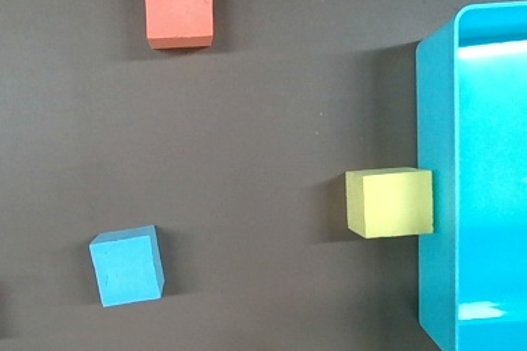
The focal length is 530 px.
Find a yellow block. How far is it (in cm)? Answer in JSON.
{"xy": [390, 201], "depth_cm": 48.2}
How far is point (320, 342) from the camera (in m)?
0.57
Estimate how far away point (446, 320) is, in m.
0.48
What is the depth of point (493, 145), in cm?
53.1
